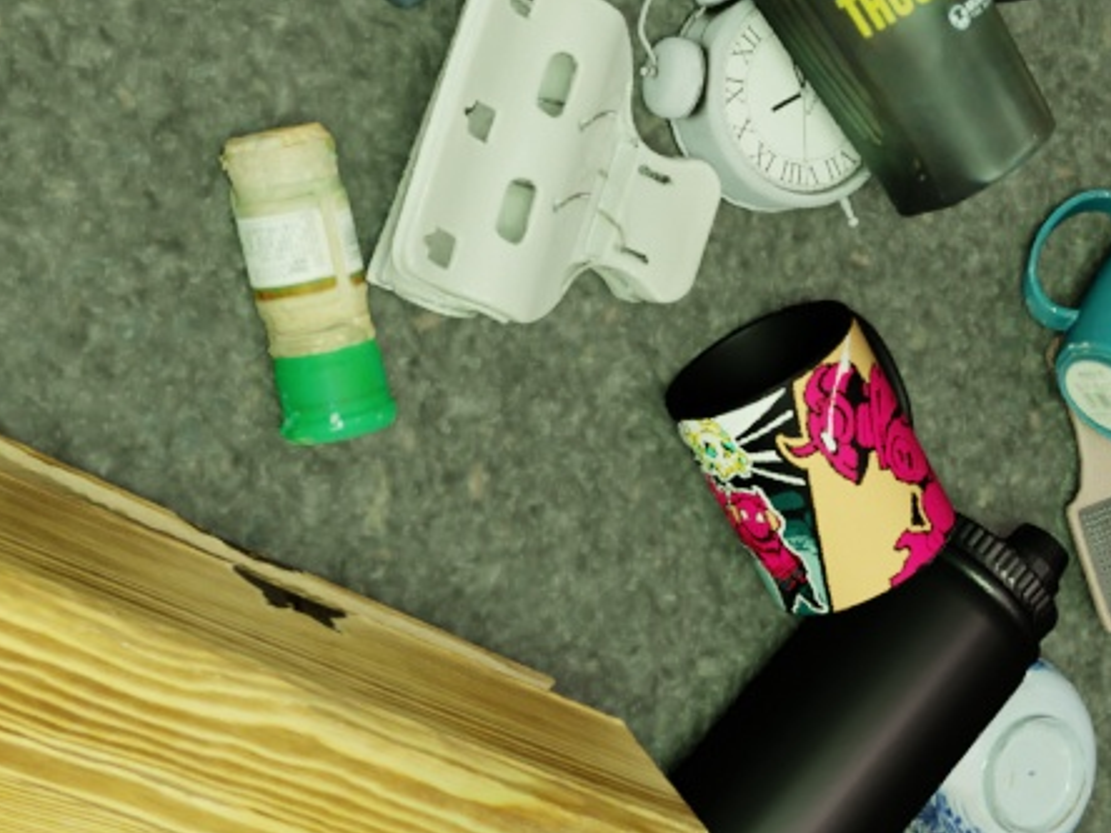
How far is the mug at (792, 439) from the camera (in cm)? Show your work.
Opposite edges: (742, 325), (890, 591)
Actual size ≈ 12.3 cm
Size in pixels = sqrt((890 - 742)^2 + (591 - 325)^2) = 304 px
Focal length ≈ 2300 px
Depth = focal length * actual size / size in pixels = 2300 * 12.3 / 304 = 93.1 cm
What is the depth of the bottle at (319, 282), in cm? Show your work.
Opposite edges: (272, 128), (345, 440)
Actual size ≈ 11.4 cm
Size in pixels = sqrt((345 - 272)^2 + (440 - 128)^2) = 320 px
Depth = focal length * actual size / size in pixels = 2300 * 11.4 / 320 = 81.9 cm
